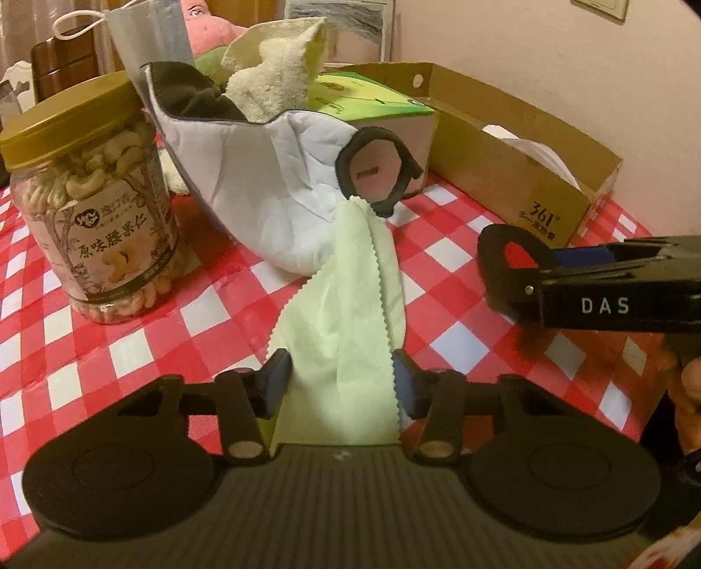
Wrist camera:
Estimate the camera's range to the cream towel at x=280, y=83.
Approximately 17.8 cm.
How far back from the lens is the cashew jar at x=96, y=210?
Approximately 12.8 cm.
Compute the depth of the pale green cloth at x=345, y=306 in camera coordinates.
Approximately 15.5 cm.
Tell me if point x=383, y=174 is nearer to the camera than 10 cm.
Nope.
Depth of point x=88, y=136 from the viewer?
Approximately 10.7 cm.
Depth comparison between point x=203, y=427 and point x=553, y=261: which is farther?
Point x=553, y=261.
